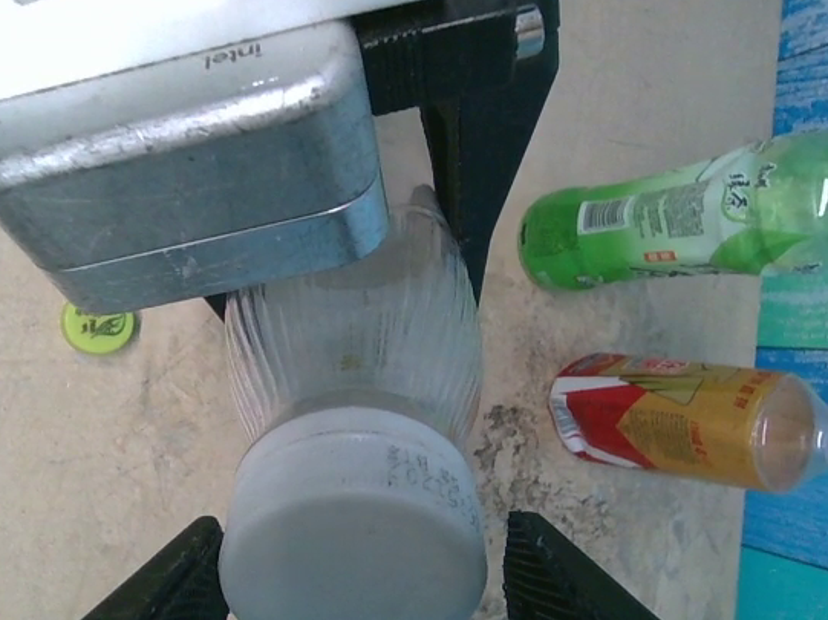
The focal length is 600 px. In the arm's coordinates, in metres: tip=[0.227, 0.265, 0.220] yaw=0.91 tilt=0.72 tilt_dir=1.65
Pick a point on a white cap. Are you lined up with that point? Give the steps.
White cap: pixel (354, 550)
Spot straight below the gripper: (369, 545)
Gap right in the image ≈ -0.009 m
Gap up in the image ≈ 0.005 m
Image right, in the arm's axes = (cos(yaw), sin(yaw)) = (cos(0.91), sin(0.91)) = (0.614, 0.790)
Image up, in the arm's axes = (-sin(yaw), cos(yaw)) = (-0.790, 0.614)
Move = gap right × image right + gap up × image up = -0.009 × (0.614, 0.790) + 0.005 × (-0.790, 0.614) = (-0.009, -0.004) m
Goal = tip + move = (0.227, 0.265) + (-0.009, -0.004) = (0.218, 0.261) m
Length of the move = √((-0.009)² + (-0.004)²) = 0.010 m
Lined up (within 0.02 m)? 0.010 < 0.02, so yes
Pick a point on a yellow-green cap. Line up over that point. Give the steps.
Yellow-green cap: pixel (89, 332)
Spot straight below the gripper: (369, 545)
Gap right in the image ≈ -0.014 m
Gap up in the image ≈ 0.035 m
Image right, in the arm's axes = (cos(yaw), sin(yaw)) = (cos(0.91), sin(0.91)) = (0.614, 0.790)
Image up, in the arm's axes = (-sin(yaw), cos(yaw)) = (-0.790, 0.614)
Move = gap right × image right + gap up × image up = -0.014 × (0.614, 0.790) + 0.035 × (-0.790, 0.614) = (-0.036, 0.010) m
Goal = tip + move = (0.227, 0.265) + (-0.036, 0.010) = (0.191, 0.275) m
Length of the move = √((-0.036)² + 0.010²) = 0.037 m
Lined up before moving (within 0.02 m)? 0.037 ≥ 0.02, so no
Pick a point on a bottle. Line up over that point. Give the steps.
Bottle: pixel (743, 427)
Spot straight below the gripper: (369, 545)
Gap right in the image ≈ 0.277 m
Gap up in the image ≈ -0.019 m (measured parallel to the ground, though from here the point appears above the landing spot)
Image right, in the arm's axes = (cos(yaw), sin(yaw)) = (cos(0.91), sin(0.91)) = (0.614, 0.790)
Image up, in the arm's axes = (-sin(yaw), cos(yaw)) = (-0.790, 0.614)
Move = gap right × image right + gap up × image up = 0.277 × (0.614, 0.790) + (-0.019) × (-0.790, 0.614) = (0.185, 0.207) m
Goal = tip + move = (0.227, 0.265) + (0.185, 0.207) = (0.412, 0.472) m
Length of the move = √(0.185² + 0.207²) = 0.278 m
Lined up before moving (within 0.02 m)? 0.278 ≥ 0.02, so no
